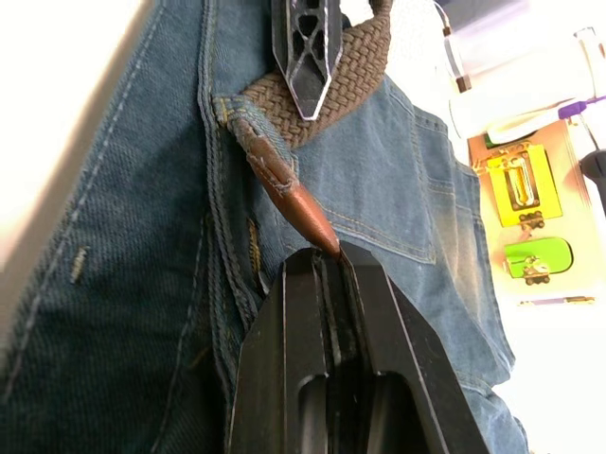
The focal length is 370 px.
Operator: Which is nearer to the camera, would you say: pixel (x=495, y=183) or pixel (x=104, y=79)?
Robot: pixel (x=104, y=79)
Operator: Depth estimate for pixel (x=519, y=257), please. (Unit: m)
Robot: approx. 0.525 m
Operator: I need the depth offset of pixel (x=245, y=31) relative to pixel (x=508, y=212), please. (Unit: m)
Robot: approx. -0.393 m
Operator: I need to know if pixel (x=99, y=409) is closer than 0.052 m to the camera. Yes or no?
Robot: no
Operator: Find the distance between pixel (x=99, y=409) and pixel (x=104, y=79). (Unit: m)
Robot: approx. 0.076 m
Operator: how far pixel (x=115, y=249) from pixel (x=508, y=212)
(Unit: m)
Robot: approx. 0.564 m
